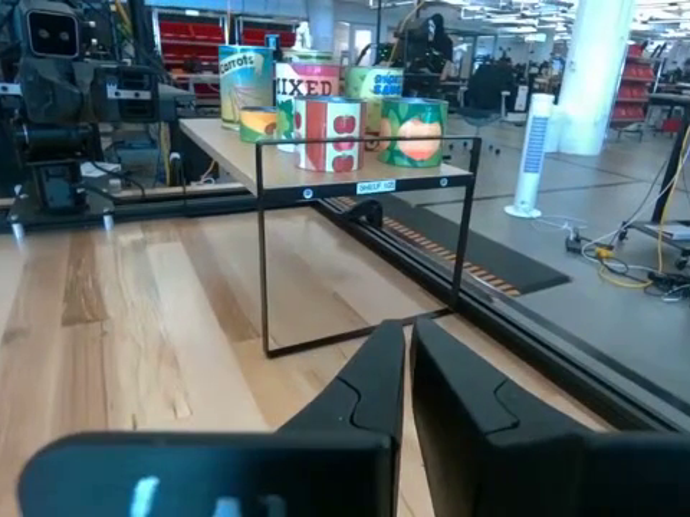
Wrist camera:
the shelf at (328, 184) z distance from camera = 36.5 cm
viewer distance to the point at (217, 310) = 47.0 cm
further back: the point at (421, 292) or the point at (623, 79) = the point at (623, 79)
